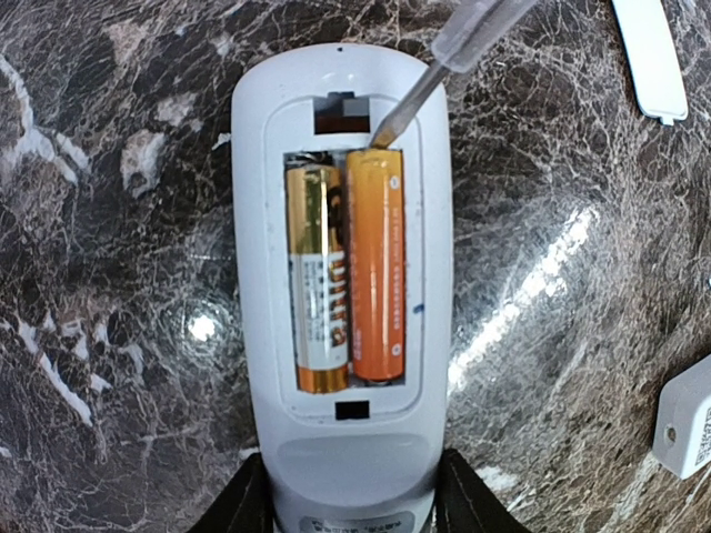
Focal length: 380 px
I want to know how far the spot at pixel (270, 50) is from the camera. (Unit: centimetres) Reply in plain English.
8.1 centimeters.
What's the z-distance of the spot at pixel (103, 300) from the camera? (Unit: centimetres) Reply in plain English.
Roughly 8.7 centimeters.
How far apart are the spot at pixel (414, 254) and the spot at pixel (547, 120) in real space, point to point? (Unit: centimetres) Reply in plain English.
About 5.7 centimeters.
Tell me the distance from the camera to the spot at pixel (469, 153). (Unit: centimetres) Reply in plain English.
Close to 8.6 centimeters.
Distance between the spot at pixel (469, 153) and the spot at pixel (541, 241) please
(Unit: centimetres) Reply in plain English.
Around 3.0 centimeters, point to point.
